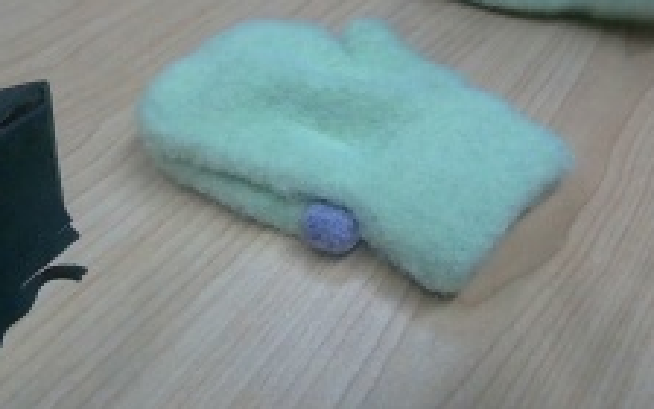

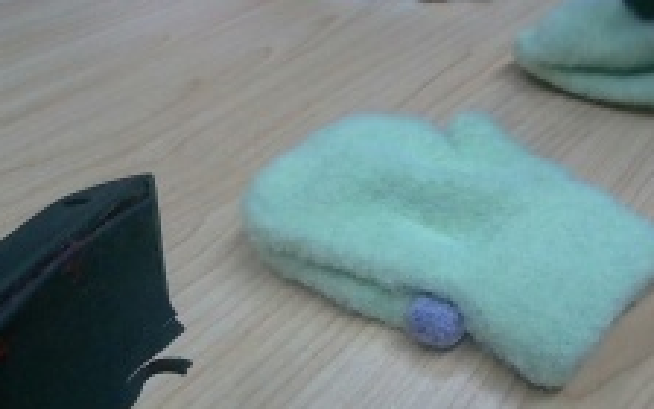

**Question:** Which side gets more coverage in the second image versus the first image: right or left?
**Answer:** left

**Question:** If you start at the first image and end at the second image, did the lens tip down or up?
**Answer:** up

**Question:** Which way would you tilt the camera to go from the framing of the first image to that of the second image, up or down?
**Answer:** up

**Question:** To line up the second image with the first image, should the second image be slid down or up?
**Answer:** up

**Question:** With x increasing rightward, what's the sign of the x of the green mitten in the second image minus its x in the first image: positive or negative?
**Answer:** positive

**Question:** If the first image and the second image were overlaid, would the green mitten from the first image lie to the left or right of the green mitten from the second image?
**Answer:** left

